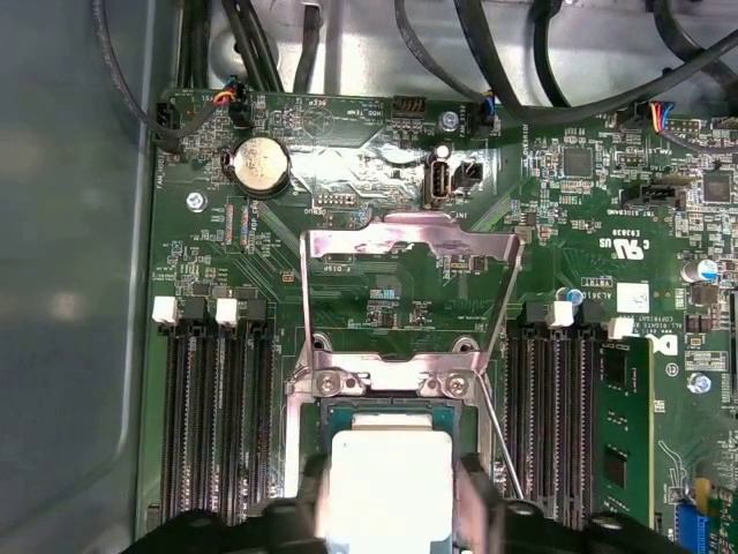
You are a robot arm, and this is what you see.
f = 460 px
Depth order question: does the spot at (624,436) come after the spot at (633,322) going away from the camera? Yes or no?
no

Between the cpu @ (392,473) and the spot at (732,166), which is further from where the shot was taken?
the spot at (732,166)

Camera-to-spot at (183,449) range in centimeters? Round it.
~16 cm

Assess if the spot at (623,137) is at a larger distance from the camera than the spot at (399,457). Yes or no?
yes

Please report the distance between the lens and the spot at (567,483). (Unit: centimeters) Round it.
~17 cm

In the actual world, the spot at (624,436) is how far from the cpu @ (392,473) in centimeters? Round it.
~8 cm

